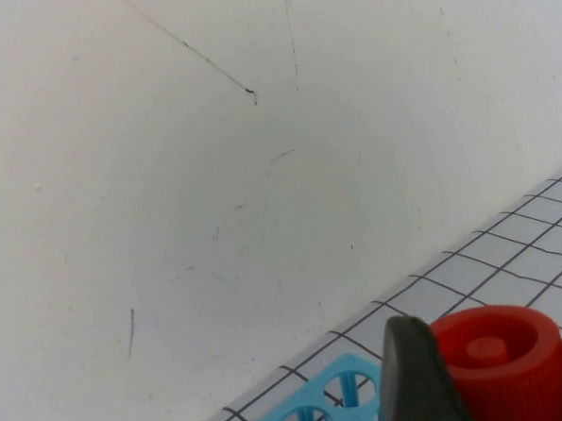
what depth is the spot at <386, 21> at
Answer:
17.0 inches
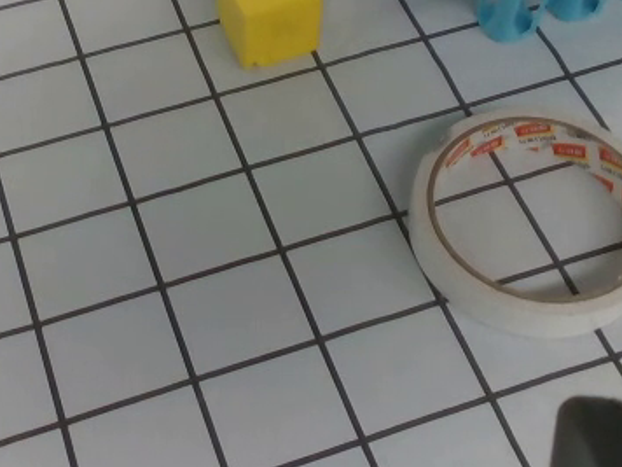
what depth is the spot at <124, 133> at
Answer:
17.5 inches
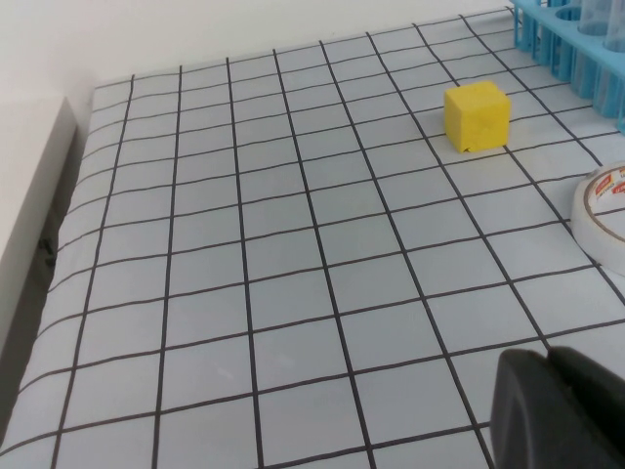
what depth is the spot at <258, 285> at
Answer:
14.0 inches
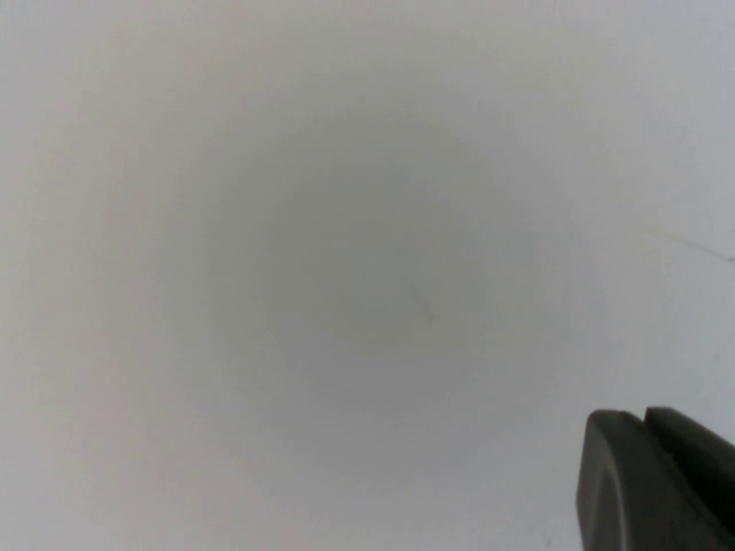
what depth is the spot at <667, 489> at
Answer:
3.4 inches
